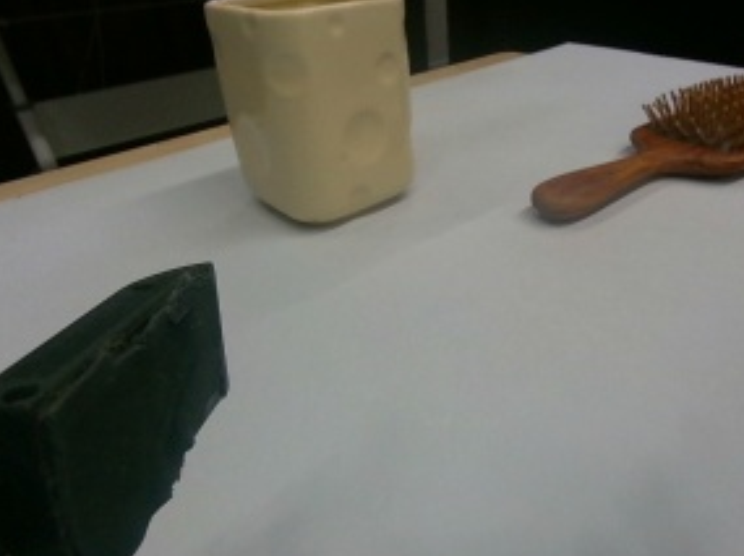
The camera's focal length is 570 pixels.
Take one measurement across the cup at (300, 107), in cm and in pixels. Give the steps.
True size ~ 9.8 cm
Edges: (228, 115), (409, 95)
Apparent size = sqrt((409 - 228)**2 + (115 - 95)**2) = 182 px
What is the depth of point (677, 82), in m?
0.543
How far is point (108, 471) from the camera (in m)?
0.065
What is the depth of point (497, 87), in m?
0.549
